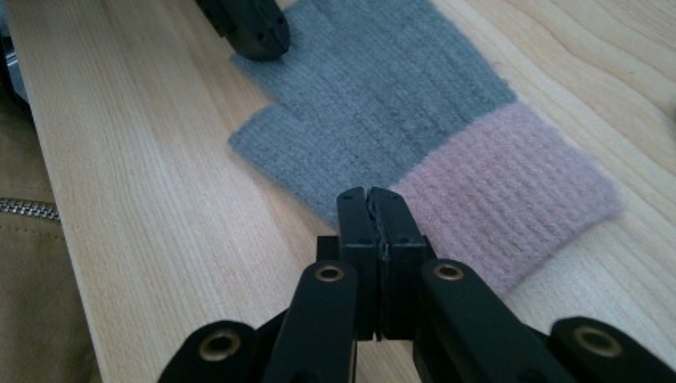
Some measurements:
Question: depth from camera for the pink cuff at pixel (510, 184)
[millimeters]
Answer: 116

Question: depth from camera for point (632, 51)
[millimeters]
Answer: 144

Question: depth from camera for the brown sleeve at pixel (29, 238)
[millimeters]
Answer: 158

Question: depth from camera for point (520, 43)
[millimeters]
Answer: 152

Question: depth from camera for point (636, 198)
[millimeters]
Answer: 124

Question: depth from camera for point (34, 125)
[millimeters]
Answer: 176

